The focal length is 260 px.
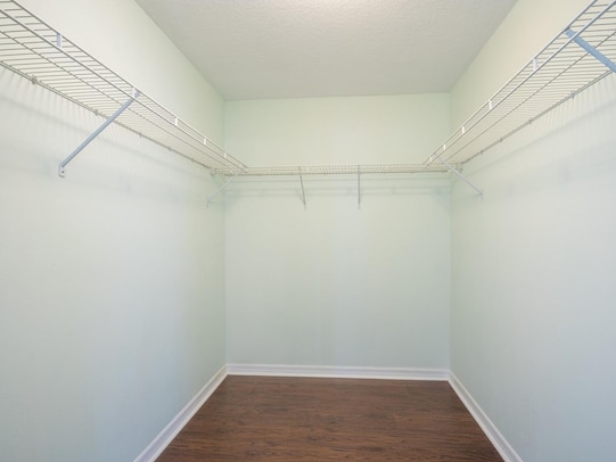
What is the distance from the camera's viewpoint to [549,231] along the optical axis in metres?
1.15

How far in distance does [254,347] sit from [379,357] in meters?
1.20

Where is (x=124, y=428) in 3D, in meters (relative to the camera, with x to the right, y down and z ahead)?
(-0.95, 1.04, 1.40)

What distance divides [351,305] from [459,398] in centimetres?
113

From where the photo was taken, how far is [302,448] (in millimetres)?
1624

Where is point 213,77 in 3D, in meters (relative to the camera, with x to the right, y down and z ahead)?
(-0.77, -1.26, 2.18)

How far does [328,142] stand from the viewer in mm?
2426

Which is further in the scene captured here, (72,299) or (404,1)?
(404,1)

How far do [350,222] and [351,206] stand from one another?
15 cm

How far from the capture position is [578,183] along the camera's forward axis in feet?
3.31

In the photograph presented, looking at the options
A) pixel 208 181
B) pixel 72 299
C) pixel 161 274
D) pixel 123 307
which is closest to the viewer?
pixel 72 299

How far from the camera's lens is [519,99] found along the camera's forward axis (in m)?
1.20

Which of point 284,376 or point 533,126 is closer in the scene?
point 533,126

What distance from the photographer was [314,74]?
208 cm

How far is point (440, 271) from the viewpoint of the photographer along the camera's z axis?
7.59ft

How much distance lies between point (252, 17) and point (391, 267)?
6.92ft

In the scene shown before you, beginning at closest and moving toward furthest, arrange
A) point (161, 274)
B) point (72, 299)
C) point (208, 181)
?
1. point (72, 299)
2. point (161, 274)
3. point (208, 181)

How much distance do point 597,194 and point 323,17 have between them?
161cm

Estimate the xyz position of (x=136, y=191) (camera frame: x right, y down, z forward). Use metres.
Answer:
(-0.94, -0.22, 1.48)

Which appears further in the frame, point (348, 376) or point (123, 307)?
point (348, 376)

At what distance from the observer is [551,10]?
113 cm

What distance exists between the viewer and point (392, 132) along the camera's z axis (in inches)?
93.1

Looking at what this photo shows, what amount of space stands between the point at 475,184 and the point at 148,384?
2.53 metres
